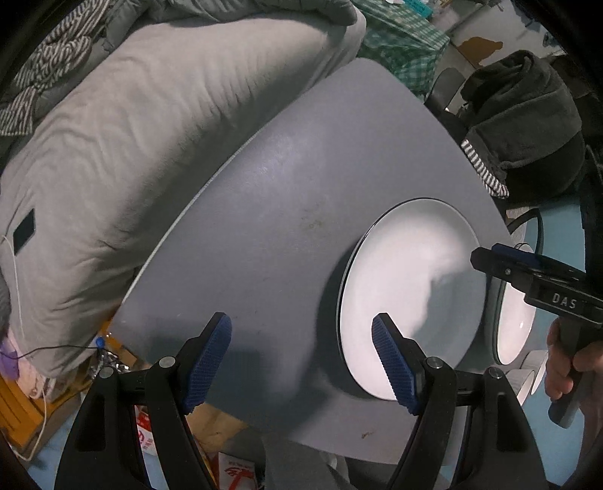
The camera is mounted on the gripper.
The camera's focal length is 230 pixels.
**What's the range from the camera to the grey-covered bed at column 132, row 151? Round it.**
34 cm, roughly.

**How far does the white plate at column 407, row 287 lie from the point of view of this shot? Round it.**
Close to 18 cm.

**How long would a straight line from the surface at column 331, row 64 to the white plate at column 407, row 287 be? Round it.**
Just about 88 cm.

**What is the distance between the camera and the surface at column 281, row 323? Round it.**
16 cm, roughly.

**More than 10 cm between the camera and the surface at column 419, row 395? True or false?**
False

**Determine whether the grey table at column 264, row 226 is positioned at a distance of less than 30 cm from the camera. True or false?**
True

